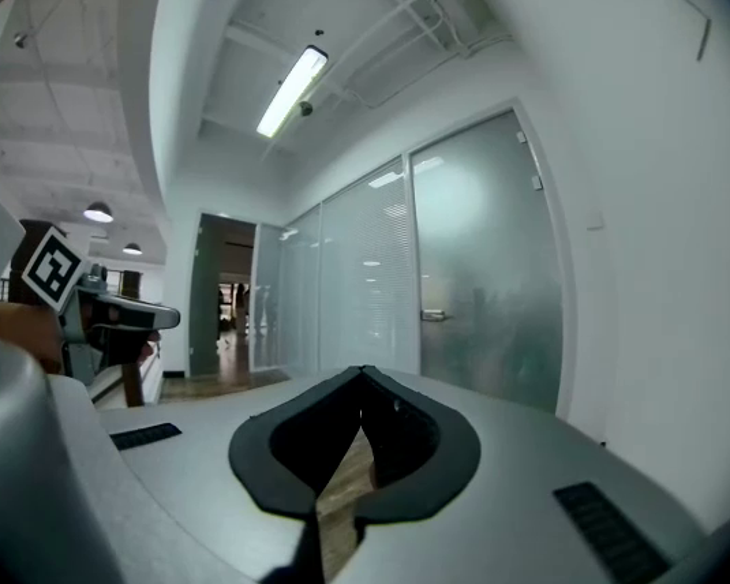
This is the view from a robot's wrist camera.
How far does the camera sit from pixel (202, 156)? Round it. 7 ft
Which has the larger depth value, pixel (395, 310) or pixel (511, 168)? pixel (395, 310)
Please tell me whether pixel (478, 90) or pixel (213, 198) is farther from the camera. pixel (213, 198)
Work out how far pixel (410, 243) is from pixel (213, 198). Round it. 9 ft
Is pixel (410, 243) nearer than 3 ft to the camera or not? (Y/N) N
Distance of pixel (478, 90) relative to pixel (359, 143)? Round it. 4 ft
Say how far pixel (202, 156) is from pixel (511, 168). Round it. 12 ft
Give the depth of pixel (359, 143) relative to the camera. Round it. 6 ft
